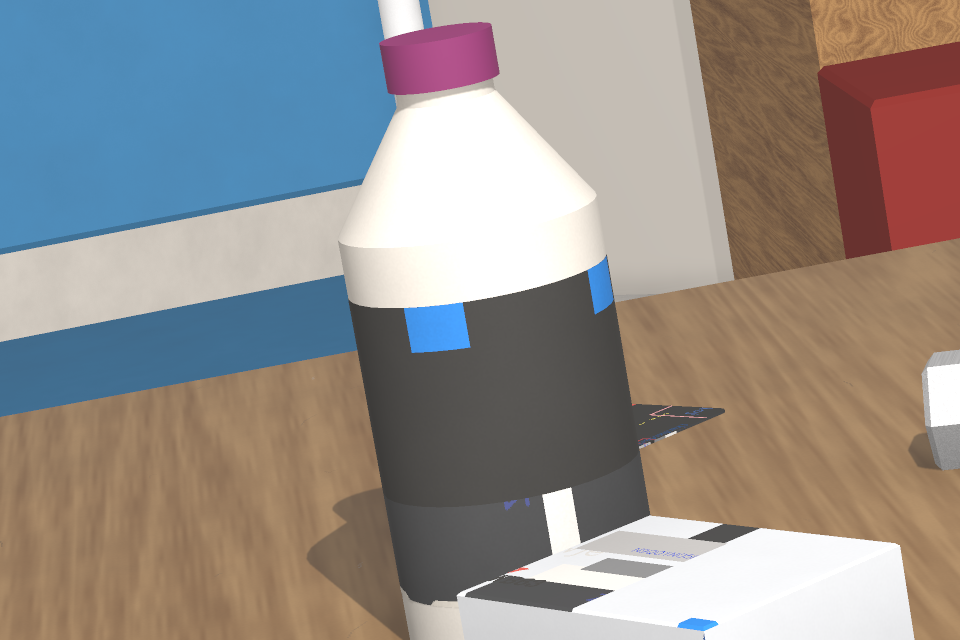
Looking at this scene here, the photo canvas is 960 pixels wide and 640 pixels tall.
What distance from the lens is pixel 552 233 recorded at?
99.3 centimetres

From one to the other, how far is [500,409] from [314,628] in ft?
0.366

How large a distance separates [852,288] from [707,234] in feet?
10.753

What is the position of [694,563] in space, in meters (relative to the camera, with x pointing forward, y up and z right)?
(0.961, -0.061, 0.054)

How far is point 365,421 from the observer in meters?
1.317

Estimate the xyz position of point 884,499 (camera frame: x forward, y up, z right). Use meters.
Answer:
(1.102, -0.051, 0.116)

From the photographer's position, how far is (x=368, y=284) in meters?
1.002

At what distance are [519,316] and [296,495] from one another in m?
0.254

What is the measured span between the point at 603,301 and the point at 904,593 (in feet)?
0.390

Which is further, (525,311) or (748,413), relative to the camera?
(748,413)

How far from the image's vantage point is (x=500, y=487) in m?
0.999

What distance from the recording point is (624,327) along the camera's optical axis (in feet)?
4.582

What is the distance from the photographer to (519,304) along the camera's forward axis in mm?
991

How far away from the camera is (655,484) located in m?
1.164

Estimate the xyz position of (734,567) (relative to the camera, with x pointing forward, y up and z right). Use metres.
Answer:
(0.951, -0.061, 0.063)

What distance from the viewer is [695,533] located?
3.243 ft

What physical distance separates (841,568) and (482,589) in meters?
0.095

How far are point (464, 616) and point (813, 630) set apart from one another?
3.73 inches

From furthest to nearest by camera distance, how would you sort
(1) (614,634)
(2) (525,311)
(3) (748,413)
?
(3) (748,413) > (2) (525,311) > (1) (614,634)

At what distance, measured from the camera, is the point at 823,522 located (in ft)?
3.572

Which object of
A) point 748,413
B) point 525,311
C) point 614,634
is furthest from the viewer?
point 748,413

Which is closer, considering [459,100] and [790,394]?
[459,100]

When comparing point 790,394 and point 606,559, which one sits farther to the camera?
point 790,394
